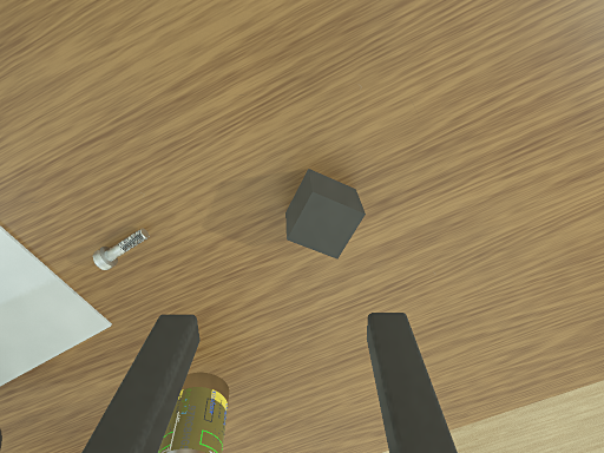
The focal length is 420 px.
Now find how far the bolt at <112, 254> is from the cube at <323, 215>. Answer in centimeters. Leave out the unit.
14.5
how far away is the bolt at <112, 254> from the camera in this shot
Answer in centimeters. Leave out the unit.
28.0
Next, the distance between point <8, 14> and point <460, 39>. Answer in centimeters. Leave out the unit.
24.2
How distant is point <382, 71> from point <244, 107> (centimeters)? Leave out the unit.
8.3
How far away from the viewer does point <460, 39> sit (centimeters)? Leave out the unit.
23.6
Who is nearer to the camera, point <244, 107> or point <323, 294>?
point <244, 107>
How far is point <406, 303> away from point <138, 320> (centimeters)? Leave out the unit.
20.9
